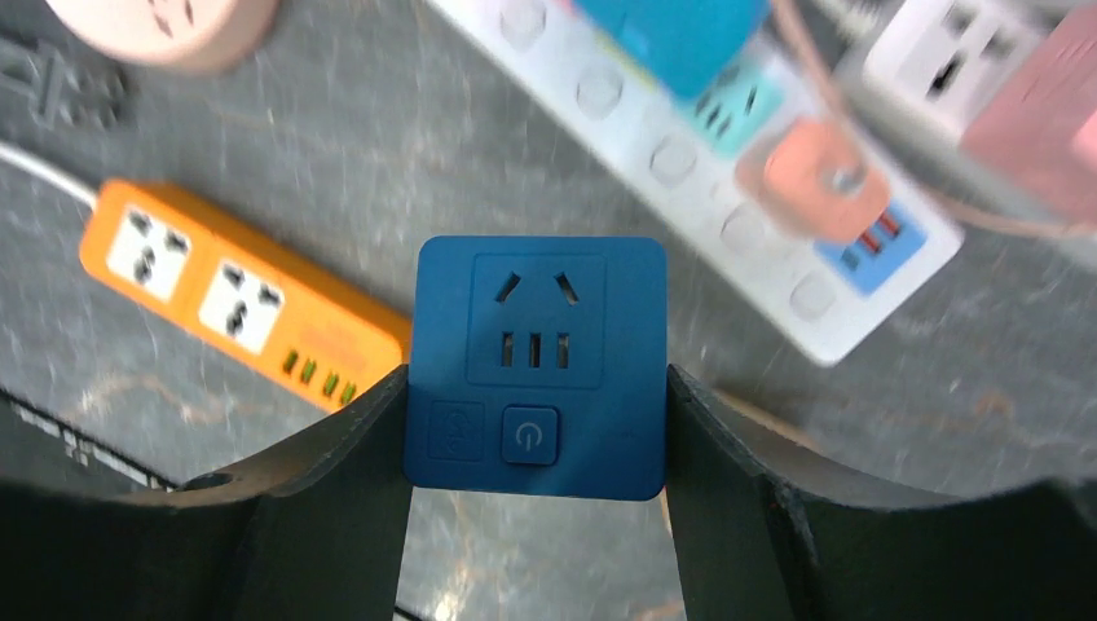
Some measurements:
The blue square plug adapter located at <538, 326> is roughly 5.7 centimeters across.
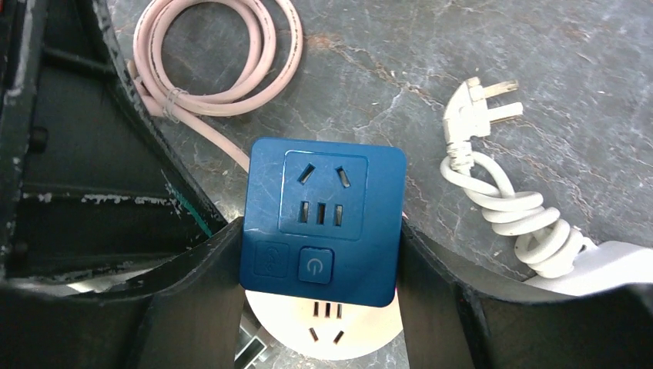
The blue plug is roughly 5.8 centimeters across.
